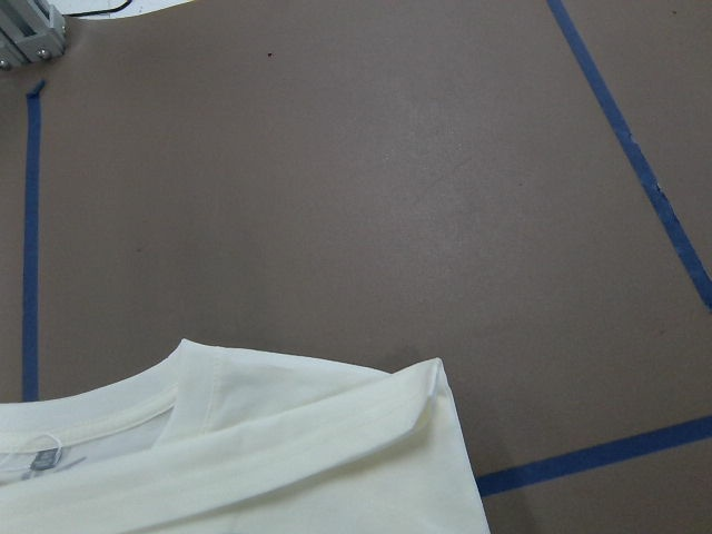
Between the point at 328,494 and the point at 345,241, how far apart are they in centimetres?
14.6

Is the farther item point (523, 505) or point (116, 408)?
point (116, 408)

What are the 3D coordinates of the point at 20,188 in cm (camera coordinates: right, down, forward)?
(-24.1, -5.5, 36.8)

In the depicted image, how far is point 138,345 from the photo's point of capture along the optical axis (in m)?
0.32

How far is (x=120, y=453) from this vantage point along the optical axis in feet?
0.95

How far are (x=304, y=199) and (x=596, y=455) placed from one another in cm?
22.5

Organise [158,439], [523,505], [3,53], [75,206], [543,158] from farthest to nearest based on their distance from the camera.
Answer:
[3,53]
[75,206]
[543,158]
[158,439]
[523,505]

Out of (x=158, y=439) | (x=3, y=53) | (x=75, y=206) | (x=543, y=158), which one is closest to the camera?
(x=158, y=439)

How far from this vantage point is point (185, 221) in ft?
1.12

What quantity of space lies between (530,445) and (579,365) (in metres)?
0.05

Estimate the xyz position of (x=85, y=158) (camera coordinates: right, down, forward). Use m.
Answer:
(-0.197, -0.077, 0.372)

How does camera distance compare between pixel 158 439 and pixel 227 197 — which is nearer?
pixel 158 439

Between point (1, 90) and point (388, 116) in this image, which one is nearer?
point (388, 116)

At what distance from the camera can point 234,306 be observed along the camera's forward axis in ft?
1.04

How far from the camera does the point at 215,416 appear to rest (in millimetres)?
291

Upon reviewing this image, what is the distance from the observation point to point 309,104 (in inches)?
14.53

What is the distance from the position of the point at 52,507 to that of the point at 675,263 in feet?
1.23

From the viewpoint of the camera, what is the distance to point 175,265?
13.07 inches

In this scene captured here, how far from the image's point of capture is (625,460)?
260 mm

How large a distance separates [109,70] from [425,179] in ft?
0.87

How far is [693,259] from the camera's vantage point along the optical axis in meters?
0.30

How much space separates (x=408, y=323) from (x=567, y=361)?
0.293 ft

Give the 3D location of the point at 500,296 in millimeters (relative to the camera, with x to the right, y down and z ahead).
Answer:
(83, 18, 300)
